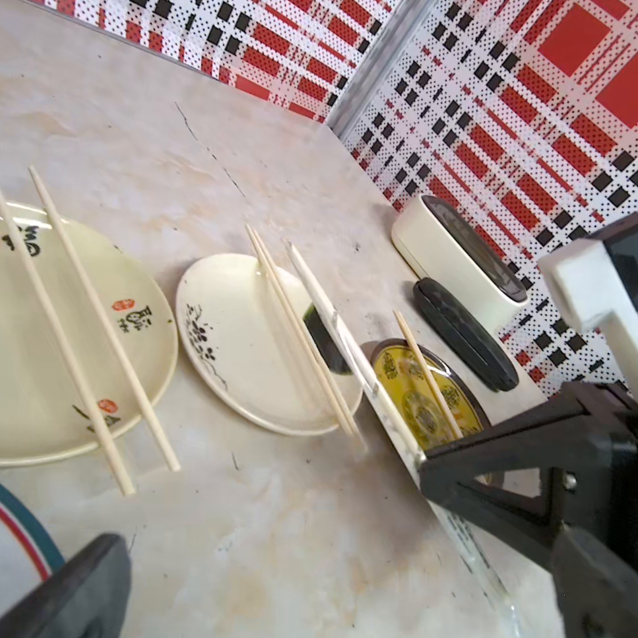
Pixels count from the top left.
Query: Robot self-check: advance 10 inches in gripper direction; still short of the cream plate at (246, 355)? Answer in JSON.
Result: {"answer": false}
Query: What's the horizontal offset of the cream plate at (246, 355) from the tool tip in this view (inches)? Answer in JSON. Positive means left.
Result: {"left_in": 2.5}
